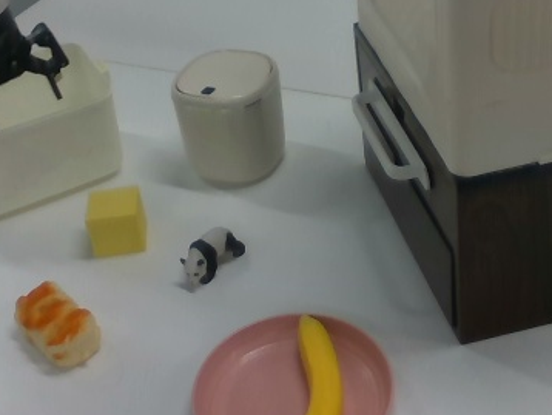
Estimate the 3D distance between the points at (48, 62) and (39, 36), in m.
0.046
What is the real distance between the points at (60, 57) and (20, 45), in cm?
5.7
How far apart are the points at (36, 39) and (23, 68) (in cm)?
3.9
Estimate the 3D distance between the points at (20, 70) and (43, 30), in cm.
5.9
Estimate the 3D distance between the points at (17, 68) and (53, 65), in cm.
5.3
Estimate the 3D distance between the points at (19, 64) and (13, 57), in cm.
1.1
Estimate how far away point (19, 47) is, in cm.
114.8
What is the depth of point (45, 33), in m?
1.155
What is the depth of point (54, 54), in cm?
117.9
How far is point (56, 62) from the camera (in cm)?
118.7
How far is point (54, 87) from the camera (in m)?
1.208
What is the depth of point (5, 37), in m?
1.106
